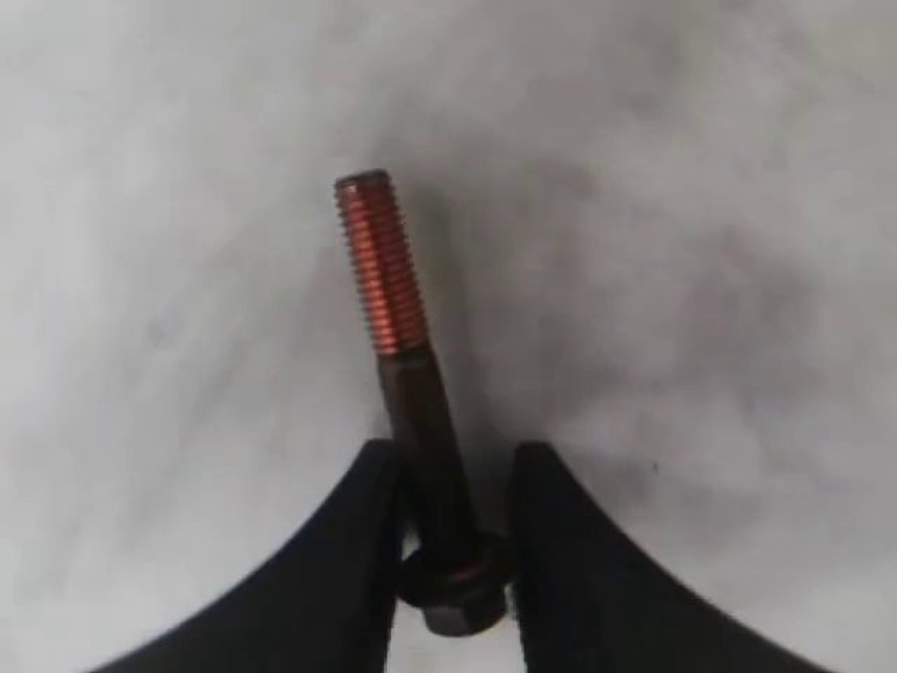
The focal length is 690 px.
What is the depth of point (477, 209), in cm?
11.4
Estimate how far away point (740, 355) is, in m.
0.117
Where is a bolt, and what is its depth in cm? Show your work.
Location: (400, 366)
Opposite edges: (388, 176), (463, 636)
Apparent size = √((463 - 388)² + (636 - 176)²) = 466 px
Physical size ≈ 6.9 cm
Distance = focal length × physical size / apparent size = 690 × 6.9 / 466 = 10.2 cm
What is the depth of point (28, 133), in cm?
11.5
